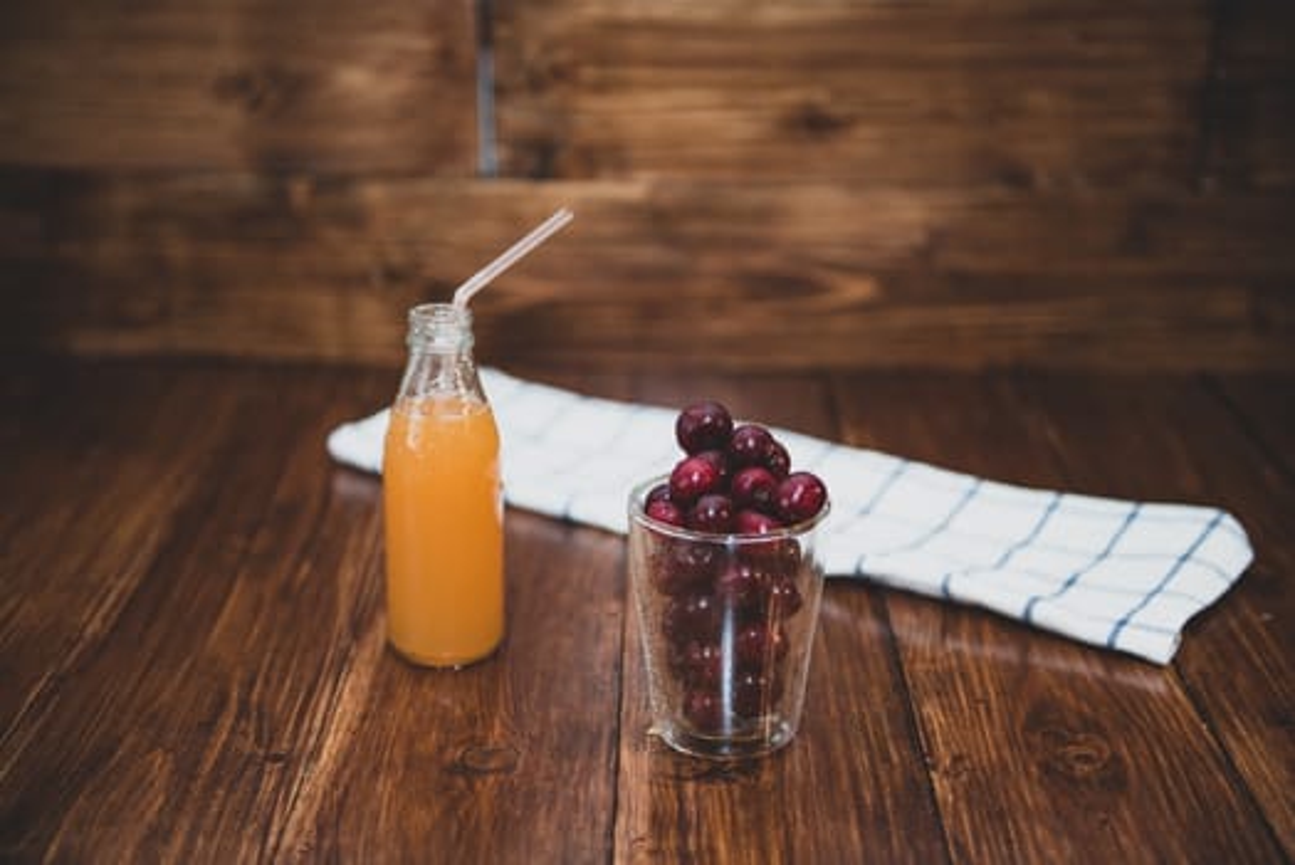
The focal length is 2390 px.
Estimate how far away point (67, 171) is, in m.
1.64
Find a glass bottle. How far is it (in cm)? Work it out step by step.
Location: (443, 500)
Opposite edges: (438, 305), (446, 666)
Size in pixels = sqrt((446 - 438)^2 + (666 - 305)^2) = 361 px
Physical size ≈ 17.2 cm
Depth = focal length * physical size / size in pixels = 2390 * 17.2 / 361 = 113.9 cm
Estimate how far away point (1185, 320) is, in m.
1.64
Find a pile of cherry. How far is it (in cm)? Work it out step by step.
Location: (730, 567)
Opposite edges: (725, 732), (727, 411)
Size in pixels = sqrt((727 - 725)^2 + (732 - 411)^2) = 321 px
Physical size ≈ 14.3 cm
Depth = focal length * physical size / size in pixels = 2390 * 14.3 / 321 = 106.5 cm
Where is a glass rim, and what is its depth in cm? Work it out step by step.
Location: (710, 535)
Opposite edges: (631, 510), (816, 527)
Size in pixels = sqrt((816 - 631)^2 + (527 - 510)^2) = 186 px
Physical size ≈ 8.6 cm
Depth = focal length * physical size / size in pixels = 2390 * 8.6 / 186 = 110.5 cm
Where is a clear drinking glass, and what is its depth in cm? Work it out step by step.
Location: (725, 631)
Opposite edges: (663, 478), (740, 757)
Size in pixels = sqrt((740 - 663)^2 + (757 - 478)^2) = 289 px
Physical size ≈ 12.9 cm
Depth = focal length * physical size / size in pixels = 2390 * 12.9 / 289 = 106.7 cm
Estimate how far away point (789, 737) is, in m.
1.09
